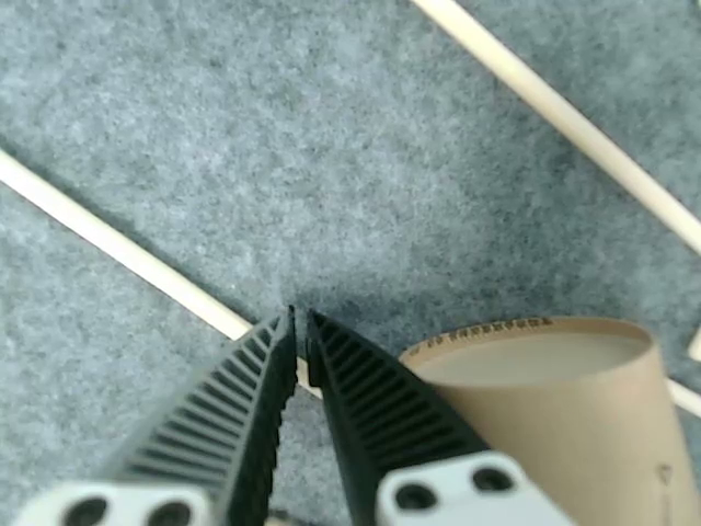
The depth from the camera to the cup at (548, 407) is 9 cm.
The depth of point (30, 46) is 11 cm.
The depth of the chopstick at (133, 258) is 12 cm.
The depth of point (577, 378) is 9 cm.
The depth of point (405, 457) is 8 cm.
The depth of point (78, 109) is 11 cm.
